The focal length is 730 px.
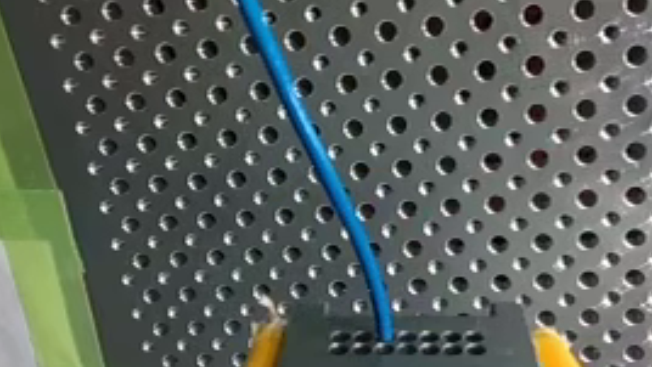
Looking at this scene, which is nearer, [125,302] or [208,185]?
[208,185]

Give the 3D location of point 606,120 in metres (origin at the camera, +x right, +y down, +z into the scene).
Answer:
(0.118, -0.027, 0.302)

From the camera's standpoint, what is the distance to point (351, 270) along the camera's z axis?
1.174ft

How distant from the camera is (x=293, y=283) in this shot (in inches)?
14.36

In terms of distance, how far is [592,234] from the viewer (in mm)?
324

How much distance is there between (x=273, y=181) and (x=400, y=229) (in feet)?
0.210

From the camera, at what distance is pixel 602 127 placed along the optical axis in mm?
303

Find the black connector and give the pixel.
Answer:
(407, 365)

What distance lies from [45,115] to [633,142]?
0.884 ft

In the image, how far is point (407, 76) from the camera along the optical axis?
0.317 meters

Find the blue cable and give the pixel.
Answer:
[305, 127]

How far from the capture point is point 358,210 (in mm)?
344

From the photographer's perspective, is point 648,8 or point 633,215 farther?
point 633,215

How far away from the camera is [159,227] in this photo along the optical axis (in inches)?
14.63

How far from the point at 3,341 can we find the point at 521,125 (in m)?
0.308

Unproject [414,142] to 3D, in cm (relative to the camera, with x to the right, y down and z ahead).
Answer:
(3.9, -1.8, 32.6)

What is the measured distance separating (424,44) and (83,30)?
152 millimetres

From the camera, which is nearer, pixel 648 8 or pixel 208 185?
pixel 648 8

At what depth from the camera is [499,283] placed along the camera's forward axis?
34.4cm
